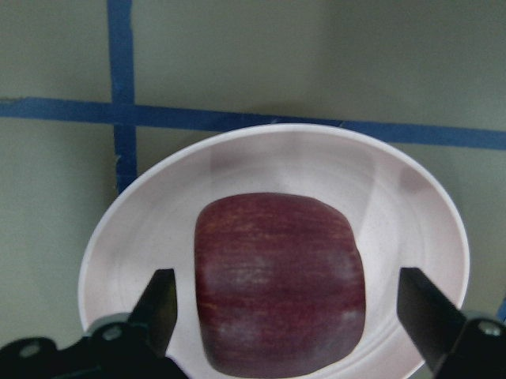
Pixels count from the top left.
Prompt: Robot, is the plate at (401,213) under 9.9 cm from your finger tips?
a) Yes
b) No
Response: a

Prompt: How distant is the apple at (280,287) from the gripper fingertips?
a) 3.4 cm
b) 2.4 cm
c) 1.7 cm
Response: a

